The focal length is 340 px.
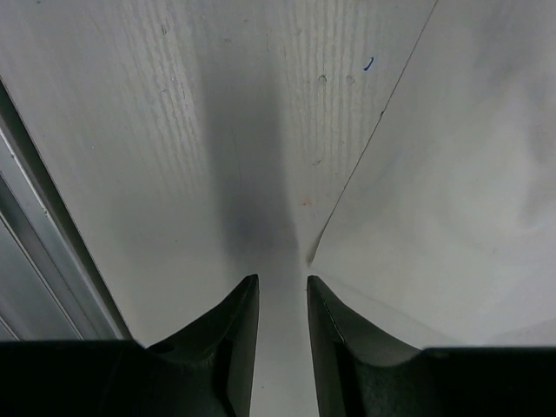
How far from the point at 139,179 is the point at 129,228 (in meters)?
0.026

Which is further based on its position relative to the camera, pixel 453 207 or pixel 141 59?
pixel 453 207

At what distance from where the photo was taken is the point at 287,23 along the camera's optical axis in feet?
0.374

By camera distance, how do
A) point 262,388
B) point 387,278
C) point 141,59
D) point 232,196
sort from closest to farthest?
point 141,59
point 232,196
point 387,278
point 262,388

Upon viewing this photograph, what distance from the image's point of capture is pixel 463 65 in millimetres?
127

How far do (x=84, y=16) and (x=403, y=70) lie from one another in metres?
0.110

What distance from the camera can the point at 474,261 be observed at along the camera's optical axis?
0.184 m

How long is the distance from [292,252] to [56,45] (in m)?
0.122

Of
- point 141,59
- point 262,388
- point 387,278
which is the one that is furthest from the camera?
point 262,388

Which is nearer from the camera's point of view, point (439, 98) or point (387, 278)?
point (439, 98)

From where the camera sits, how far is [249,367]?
10.7cm

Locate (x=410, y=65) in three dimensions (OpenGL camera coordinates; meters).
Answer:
(0.046, 0.055, -0.125)

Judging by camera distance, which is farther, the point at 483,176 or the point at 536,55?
the point at 483,176

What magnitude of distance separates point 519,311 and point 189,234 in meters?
0.207

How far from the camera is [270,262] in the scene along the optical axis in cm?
16.9

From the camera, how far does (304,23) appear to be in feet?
0.376

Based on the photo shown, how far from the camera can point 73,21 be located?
10.7 cm

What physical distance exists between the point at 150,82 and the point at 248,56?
3.6 cm

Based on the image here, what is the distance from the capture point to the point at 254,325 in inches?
4.71

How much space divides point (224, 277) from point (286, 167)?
0.066 m

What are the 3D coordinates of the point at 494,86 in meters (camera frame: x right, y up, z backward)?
(0.083, 0.050, -0.133)

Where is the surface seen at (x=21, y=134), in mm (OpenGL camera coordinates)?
(-97, 29, -124)

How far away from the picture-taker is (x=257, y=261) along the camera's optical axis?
168 millimetres
